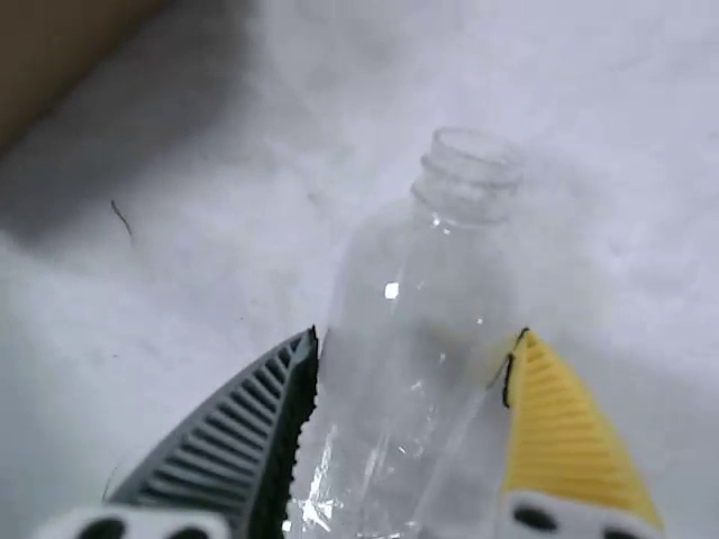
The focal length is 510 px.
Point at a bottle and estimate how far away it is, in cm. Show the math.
Pixel: (422, 302)
Opposite edges: (329, 322), (487, 359)
Size in pixels = √((487 - 329)² + (359 - 322)²) = 162 px
True size ≈ 4.7 cm
Distance from the camera = focal length × true size / size in pixels = 510 × 4.7 / 162 = 14.8 cm
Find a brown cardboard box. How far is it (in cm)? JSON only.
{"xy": [48, 64], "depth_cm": 14.1}
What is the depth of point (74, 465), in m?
0.24
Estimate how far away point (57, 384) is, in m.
0.22
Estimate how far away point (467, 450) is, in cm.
16.1
